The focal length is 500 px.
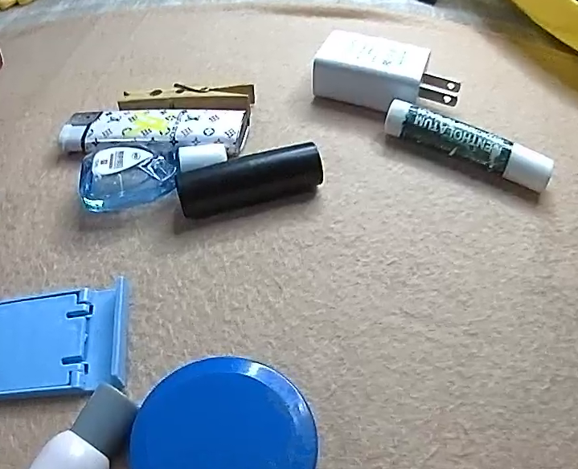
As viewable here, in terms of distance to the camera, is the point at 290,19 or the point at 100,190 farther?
the point at 290,19

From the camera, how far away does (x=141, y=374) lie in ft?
0.468

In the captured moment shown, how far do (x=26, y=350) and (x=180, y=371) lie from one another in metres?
0.060

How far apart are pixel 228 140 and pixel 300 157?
0.109ft

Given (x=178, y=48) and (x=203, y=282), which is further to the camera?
(x=178, y=48)

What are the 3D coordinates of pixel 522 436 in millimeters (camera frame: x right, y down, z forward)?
(72, 58, 129)

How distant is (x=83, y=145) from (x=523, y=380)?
194mm

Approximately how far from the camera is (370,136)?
0.686 ft

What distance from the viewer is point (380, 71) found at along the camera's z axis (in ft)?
0.670

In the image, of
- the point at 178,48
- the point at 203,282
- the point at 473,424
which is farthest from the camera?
the point at 178,48

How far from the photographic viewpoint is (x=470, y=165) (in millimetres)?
200

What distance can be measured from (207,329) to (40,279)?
0.068 m

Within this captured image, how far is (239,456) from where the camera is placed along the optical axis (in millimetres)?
113

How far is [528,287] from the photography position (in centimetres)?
16.2

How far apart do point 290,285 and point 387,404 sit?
50 millimetres

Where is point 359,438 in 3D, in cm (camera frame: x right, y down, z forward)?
(2.0, 5.7, 13.0)

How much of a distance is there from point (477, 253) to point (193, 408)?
11.3 cm

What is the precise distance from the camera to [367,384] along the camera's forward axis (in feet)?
0.460

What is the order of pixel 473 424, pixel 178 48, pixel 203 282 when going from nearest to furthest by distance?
pixel 473 424 < pixel 203 282 < pixel 178 48

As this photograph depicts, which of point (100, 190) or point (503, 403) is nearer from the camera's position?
point (503, 403)

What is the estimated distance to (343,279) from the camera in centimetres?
16.4

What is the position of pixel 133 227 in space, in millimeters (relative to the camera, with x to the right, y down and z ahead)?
(-58, -4, 179)

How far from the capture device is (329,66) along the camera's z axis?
0.210 meters
